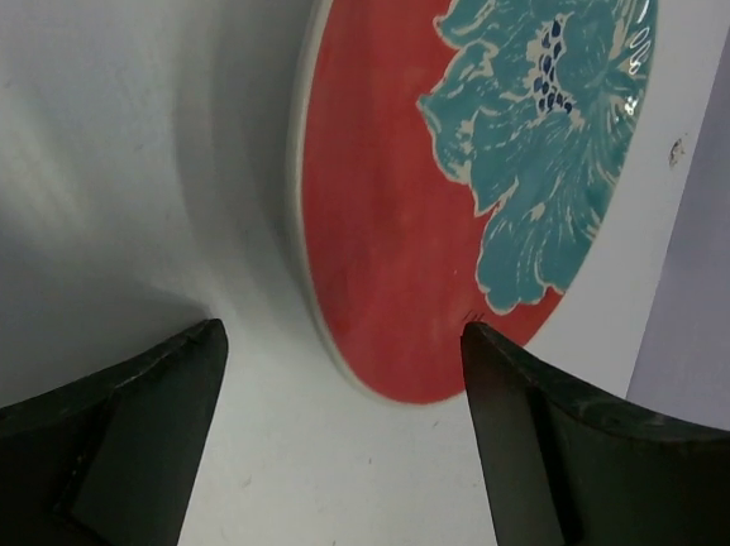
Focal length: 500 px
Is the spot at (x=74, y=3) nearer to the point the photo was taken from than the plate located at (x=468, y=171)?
yes
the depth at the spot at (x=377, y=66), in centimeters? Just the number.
13.8
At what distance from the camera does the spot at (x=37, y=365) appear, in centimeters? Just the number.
11.8
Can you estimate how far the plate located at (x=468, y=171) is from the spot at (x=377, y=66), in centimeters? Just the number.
7.3
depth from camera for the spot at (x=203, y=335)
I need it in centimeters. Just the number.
13.2
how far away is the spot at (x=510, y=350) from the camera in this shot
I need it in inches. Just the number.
4.5
